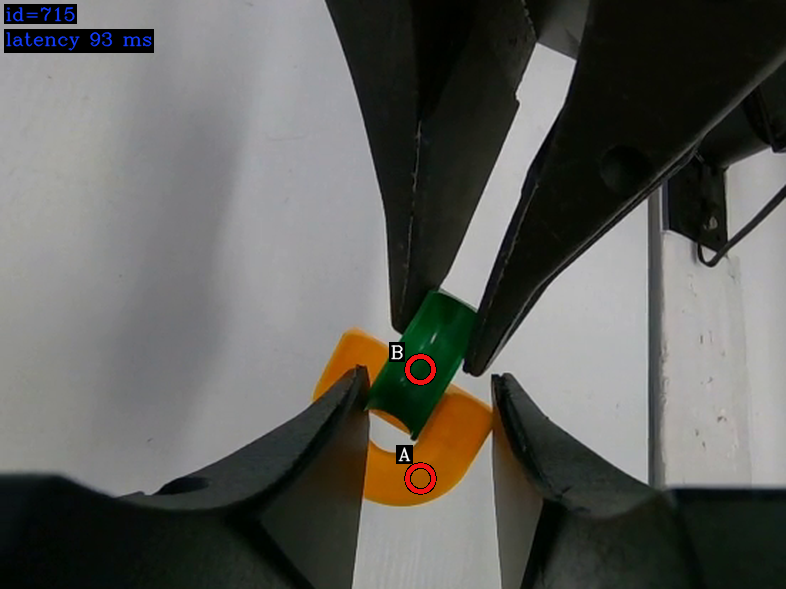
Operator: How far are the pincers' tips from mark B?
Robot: Around 0.020 m.
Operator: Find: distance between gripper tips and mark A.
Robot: Around 0.025 m.
